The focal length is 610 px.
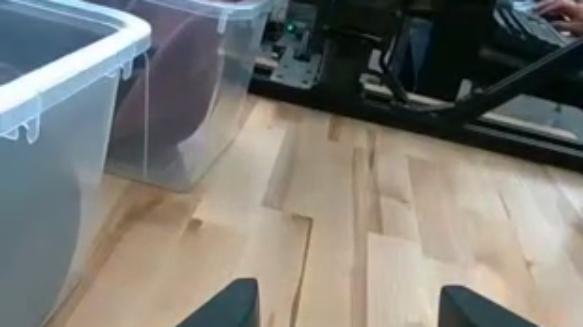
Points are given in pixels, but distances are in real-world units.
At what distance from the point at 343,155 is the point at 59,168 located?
0.34 metres

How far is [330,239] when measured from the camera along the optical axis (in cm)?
44.9

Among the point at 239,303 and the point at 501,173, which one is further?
the point at 501,173

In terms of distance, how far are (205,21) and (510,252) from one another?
29.5 cm

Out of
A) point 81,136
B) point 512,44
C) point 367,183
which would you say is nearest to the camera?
point 81,136

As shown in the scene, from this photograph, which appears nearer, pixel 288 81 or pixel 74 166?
pixel 74 166

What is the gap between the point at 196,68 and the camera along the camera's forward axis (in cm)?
44.6

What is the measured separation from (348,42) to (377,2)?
2.15 inches

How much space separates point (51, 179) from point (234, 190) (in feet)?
0.74

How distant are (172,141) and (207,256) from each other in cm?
11.2

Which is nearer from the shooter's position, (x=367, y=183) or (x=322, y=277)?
(x=322, y=277)

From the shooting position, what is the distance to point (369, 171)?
561mm

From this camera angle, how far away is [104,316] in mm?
326

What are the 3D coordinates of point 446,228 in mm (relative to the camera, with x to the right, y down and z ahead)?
(128, 54, 499)

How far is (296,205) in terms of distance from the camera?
485 mm

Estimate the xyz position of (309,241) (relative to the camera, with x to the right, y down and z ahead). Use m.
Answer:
(0.013, 0.057, 0.441)

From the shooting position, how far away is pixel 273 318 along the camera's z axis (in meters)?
0.35

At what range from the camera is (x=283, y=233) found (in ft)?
1.45

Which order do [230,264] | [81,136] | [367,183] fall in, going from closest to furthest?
[81,136]
[230,264]
[367,183]

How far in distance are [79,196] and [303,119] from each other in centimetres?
36.9

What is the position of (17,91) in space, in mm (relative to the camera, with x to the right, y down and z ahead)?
(-98, -26, 221)

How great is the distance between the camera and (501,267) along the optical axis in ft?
1.51

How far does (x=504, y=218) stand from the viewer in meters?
0.53
